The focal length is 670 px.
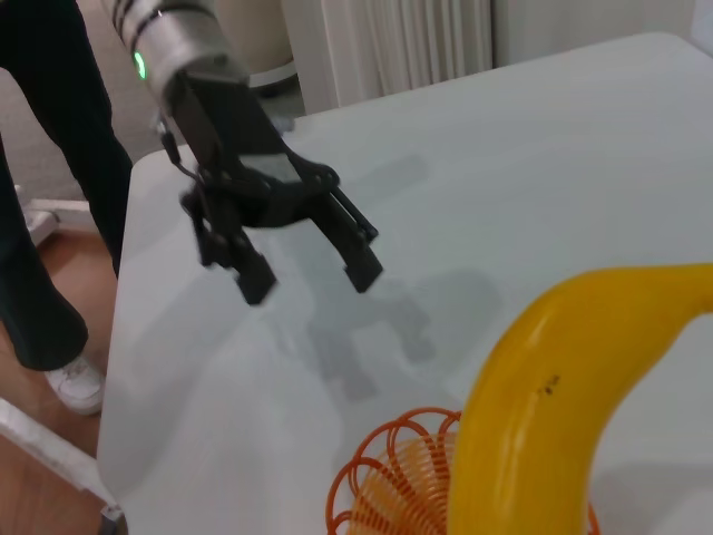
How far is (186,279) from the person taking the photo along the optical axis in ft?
1.851

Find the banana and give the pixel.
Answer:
[536,411]

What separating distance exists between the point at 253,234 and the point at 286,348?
0.148m

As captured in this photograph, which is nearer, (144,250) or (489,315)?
(489,315)

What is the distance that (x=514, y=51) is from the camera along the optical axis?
1484 millimetres

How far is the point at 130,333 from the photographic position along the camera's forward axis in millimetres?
523

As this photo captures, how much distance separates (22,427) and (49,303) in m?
0.235

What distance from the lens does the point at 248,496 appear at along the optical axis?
1.304 feet

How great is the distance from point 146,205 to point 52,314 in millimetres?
763

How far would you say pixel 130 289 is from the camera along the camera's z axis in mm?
566

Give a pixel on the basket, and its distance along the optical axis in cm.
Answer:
(391, 479), 35.2 cm

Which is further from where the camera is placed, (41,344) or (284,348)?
(41,344)

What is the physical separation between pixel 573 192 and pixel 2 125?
1941 millimetres

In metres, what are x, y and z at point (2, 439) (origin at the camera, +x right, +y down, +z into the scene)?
(-0.719, 0.340, 1.356)

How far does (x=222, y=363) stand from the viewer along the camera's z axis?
483 mm

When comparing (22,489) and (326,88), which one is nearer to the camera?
(22,489)

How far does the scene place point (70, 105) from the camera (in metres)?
1.229

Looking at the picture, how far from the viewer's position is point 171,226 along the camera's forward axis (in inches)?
24.67

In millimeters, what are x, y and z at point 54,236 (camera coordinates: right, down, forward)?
(-886, -92, 1947)
